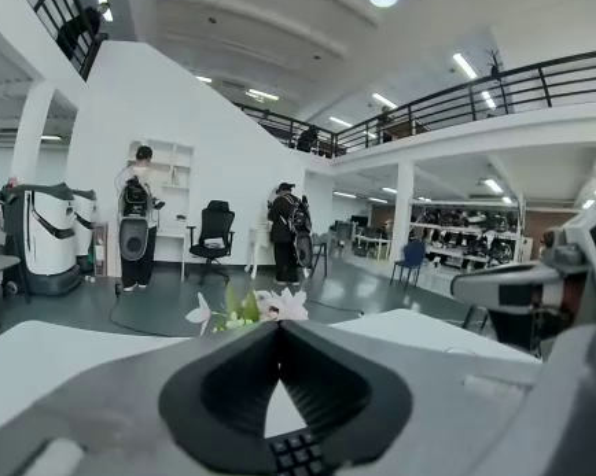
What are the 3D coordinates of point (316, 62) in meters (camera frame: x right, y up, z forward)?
(0.651, 4.808, 4.562)

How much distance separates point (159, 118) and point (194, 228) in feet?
5.368

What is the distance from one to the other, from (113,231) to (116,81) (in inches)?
84.31

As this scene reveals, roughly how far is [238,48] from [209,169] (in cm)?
422.3

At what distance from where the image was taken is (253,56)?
433.2 centimetres

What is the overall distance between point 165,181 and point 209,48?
15.112 ft

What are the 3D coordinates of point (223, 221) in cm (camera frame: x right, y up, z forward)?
(-102.5, 21.6, 271.3)

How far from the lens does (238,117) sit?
2741 millimetres

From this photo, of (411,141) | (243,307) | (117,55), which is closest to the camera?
(243,307)

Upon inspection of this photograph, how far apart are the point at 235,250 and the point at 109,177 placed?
2071mm

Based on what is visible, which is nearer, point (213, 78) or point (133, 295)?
point (133, 295)

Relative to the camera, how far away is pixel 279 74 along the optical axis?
5.074 meters

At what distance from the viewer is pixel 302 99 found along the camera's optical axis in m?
6.237

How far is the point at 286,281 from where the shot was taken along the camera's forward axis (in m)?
2.864

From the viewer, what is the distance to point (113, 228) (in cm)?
186.3

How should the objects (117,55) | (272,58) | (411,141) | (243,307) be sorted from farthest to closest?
(272,58) > (411,141) > (117,55) > (243,307)

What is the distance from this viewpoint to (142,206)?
65.39 inches

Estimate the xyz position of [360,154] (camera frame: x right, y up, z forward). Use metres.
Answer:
(1.346, 1.731, 4.095)

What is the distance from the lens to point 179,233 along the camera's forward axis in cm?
229.0

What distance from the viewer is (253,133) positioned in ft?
9.532

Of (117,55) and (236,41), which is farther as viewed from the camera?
(236,41)

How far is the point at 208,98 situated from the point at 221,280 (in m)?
2.663

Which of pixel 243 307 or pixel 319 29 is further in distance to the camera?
pixel 319 29
